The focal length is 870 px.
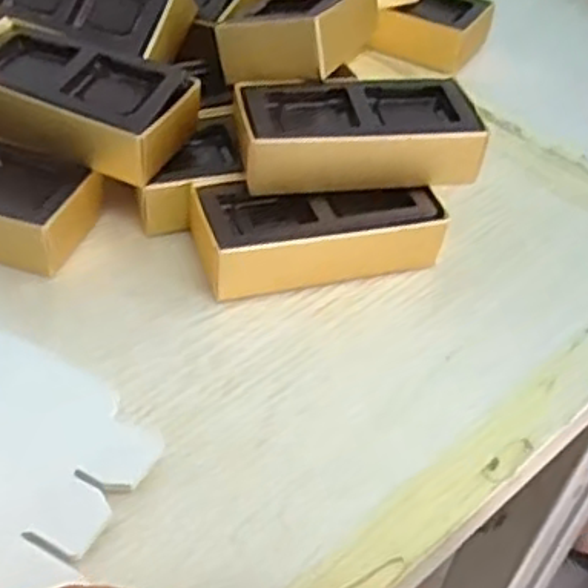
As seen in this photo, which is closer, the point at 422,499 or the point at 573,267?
the point at 422,499

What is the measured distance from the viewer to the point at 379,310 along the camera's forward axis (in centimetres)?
41.1

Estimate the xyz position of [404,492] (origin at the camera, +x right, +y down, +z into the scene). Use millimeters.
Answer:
(43, 78, 344)

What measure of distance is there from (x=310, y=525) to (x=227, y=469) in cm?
4.0

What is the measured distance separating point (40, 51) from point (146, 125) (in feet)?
0.279

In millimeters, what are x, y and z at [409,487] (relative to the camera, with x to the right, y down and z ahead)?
(46, 77, 345)

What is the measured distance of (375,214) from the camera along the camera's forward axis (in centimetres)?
41.5

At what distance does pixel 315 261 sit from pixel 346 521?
0.438ft

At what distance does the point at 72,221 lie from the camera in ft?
1.396

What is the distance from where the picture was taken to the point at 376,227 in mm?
416

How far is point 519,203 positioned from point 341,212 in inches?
4.56

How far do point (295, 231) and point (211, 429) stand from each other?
0.353 ft

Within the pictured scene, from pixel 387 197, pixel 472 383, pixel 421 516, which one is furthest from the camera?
pixel 387 197

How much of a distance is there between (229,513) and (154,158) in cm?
17.4

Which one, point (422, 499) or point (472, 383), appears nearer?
point (422, 499)

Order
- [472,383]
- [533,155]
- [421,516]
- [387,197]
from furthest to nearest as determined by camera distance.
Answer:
[533,155] > [387,197] > [472,383] > [421,516]

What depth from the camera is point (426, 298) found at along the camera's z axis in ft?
1.376

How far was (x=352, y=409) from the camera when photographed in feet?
1.217

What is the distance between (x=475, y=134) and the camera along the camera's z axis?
41.4 centimetres

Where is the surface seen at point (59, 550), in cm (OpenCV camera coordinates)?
(-8.4, 9.1, 30.6)

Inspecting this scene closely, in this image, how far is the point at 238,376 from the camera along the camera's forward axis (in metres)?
0.376

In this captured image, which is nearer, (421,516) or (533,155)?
(421,516)

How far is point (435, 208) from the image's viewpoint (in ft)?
1.373
